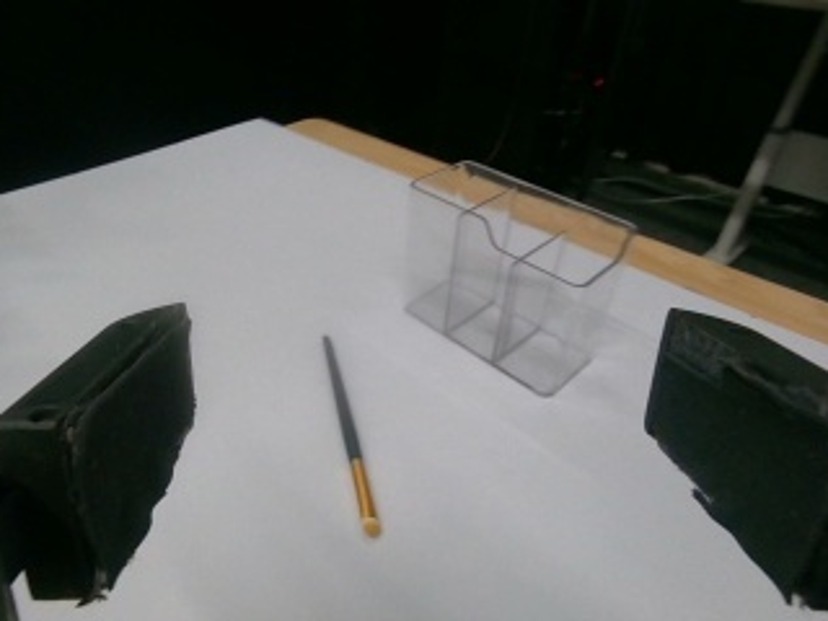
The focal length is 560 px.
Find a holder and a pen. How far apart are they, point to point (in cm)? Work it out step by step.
Holder: at (516, 270), depth ≈ 32.1 cm
Pen: at (348, 433), depth ≈ 32.2 cm
Gap in the image plane ≈ 13.4 cm
Depth gap = 32.2 − 32.1 = 0.1 cm
Straight-line distance = √(gap in the image plane² + depth gap²) = √(13.4² + 0.1²) = 13.4 cm
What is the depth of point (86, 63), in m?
1.00
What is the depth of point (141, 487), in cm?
7.5
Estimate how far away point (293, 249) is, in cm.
48.6
